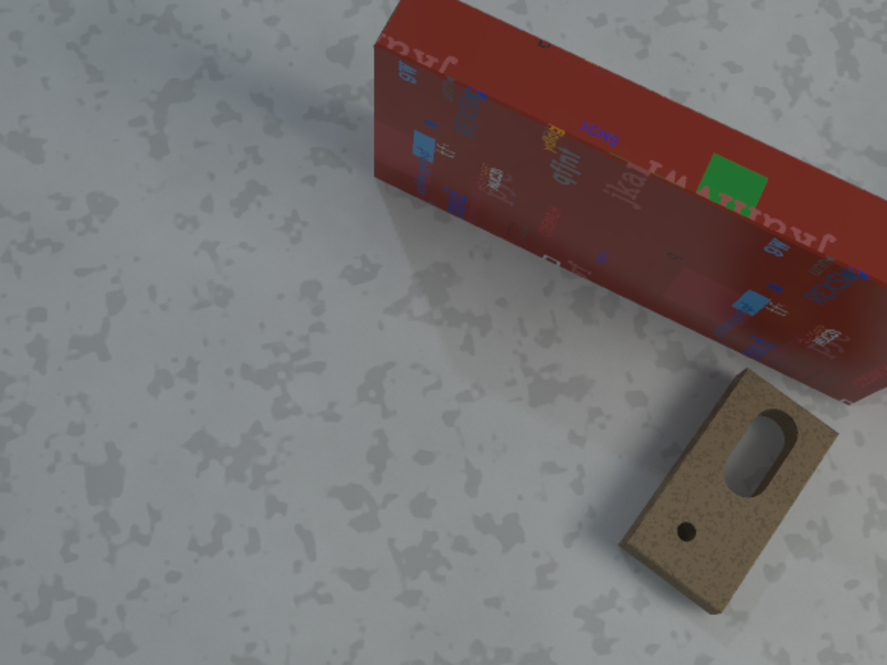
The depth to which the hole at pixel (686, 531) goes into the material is 1.1 cm.
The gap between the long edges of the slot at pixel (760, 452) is 1.5 cm.
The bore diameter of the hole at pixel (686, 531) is 0.6 cm.
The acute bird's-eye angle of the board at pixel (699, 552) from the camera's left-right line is 53°.
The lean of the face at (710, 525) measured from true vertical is 90°.
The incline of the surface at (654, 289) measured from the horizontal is 90°.
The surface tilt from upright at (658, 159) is 90°.
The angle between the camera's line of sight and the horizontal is 74°.
